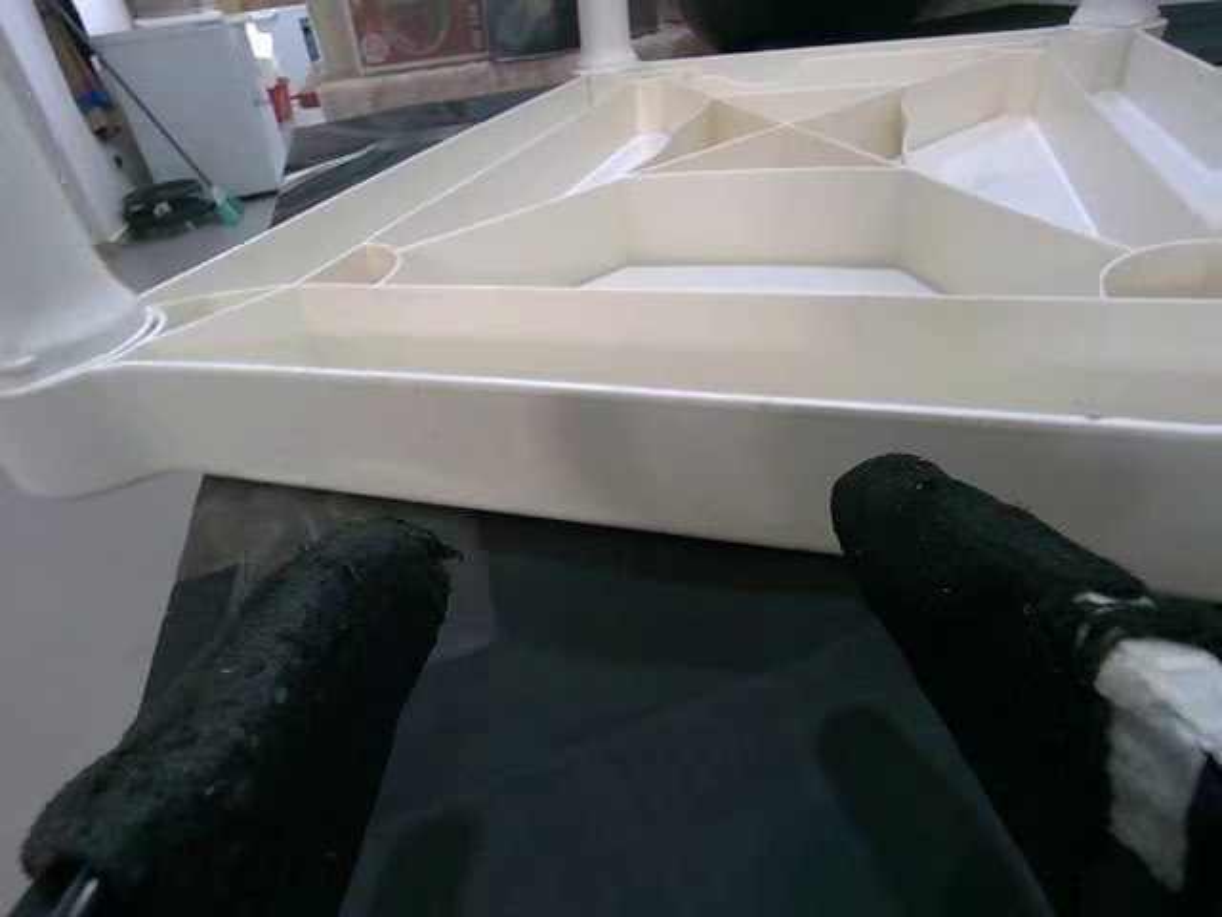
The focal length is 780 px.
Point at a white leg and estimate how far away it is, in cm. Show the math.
Location: (600, 52)
Endpoints: (581, 36), (629, 36)
Size in pixels = 629 - 581 = 48 px
True size ≈ 3.6 cm
Distance from the camera = focal length × true size / size in pixels = 780 × 3.6 / 48 = 58.5 cm
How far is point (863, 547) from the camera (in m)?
0.097
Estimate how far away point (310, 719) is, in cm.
6.5
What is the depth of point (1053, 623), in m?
0.064
